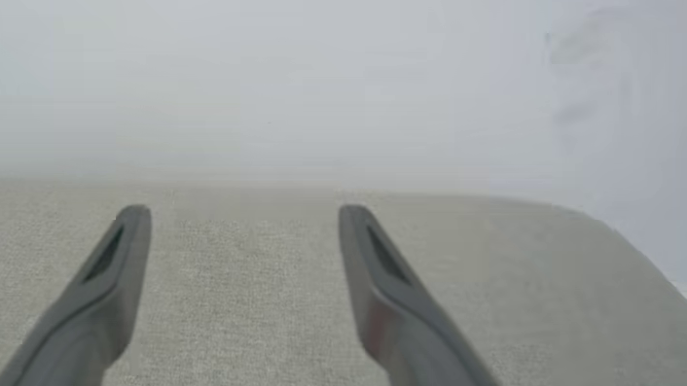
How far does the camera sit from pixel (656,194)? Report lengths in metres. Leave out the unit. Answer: 0.735
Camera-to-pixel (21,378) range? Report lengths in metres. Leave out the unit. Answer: 0.058
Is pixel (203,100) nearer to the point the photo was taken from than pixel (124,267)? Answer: No
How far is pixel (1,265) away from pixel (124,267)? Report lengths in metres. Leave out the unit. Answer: 0.330
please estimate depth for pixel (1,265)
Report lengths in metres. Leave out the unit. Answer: 0.319
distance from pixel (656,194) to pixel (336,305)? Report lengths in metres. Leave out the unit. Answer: 0.585
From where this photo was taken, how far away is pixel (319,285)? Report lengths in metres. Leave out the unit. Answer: 0.352
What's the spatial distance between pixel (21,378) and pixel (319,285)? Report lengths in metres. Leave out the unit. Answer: 0.299
